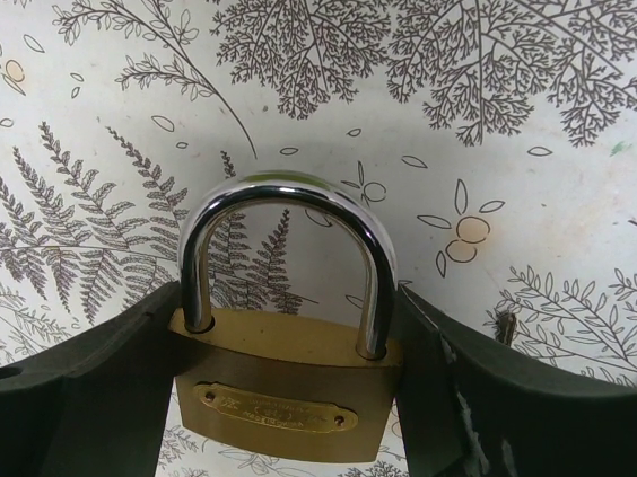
(1) Estimate the straight-line distance from the gripper tips to the brass padlock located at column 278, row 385.
Solution: 0.036 m.
